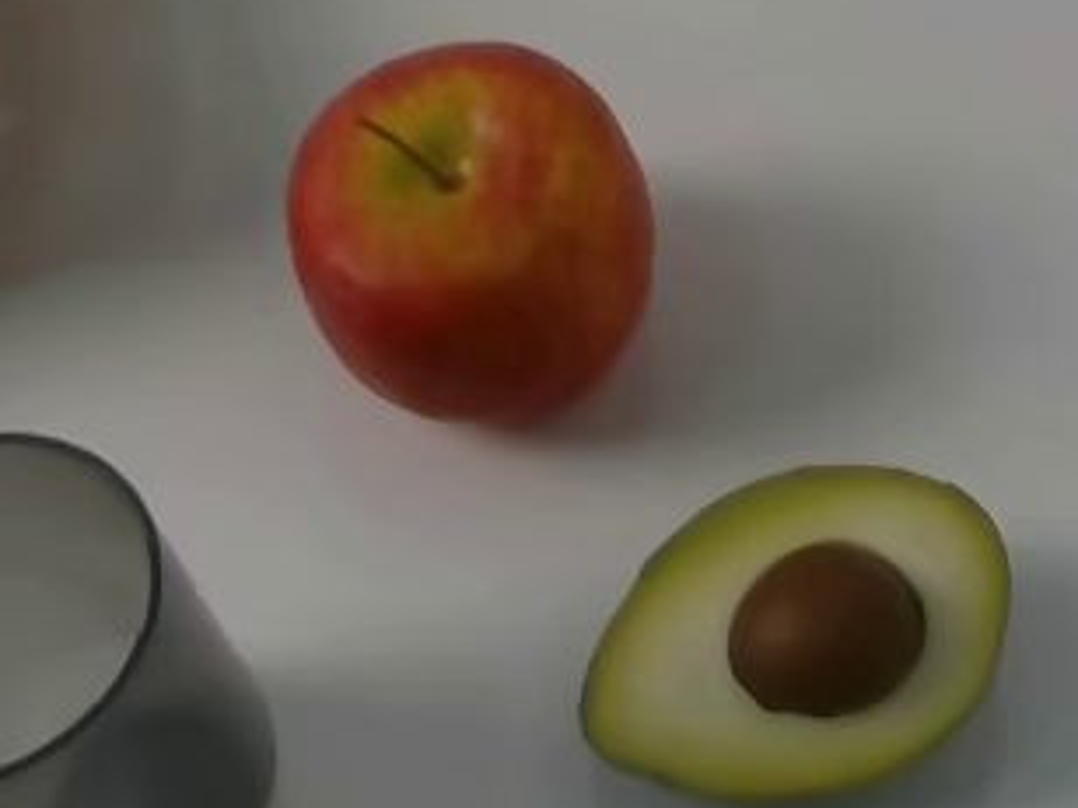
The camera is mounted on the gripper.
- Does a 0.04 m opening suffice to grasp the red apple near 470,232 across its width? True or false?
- False
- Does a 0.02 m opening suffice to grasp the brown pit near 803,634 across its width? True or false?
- False
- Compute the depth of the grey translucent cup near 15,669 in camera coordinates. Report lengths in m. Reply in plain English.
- Seen from the camera, the grey translucent cup near 15,669 lies at a depth of 0.441 m.
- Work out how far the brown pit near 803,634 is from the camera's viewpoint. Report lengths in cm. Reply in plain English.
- The depth of the brown pit near 803,634 is 42.0 cm.
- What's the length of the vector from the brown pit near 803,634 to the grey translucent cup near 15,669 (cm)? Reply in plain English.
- From the brown pit near 803,634 to the grey translucent cup near 15,669 it is 16.3 cm.
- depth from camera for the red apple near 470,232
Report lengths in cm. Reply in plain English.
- Seen from the camera, the red apple near 470,232 lies at a depth of 44.6 cm.
